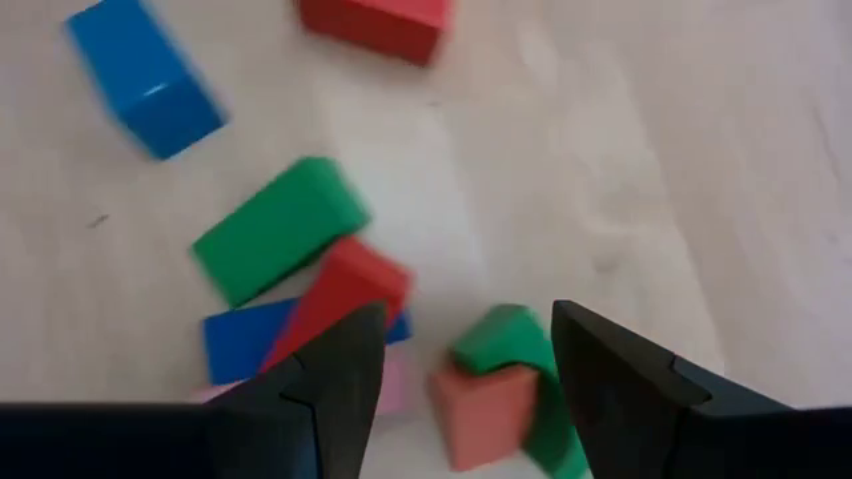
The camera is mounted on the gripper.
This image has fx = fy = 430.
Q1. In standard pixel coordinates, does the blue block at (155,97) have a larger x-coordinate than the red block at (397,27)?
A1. No

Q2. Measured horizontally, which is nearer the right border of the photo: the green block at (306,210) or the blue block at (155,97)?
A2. The green block

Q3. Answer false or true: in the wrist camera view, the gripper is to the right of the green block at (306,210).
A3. True

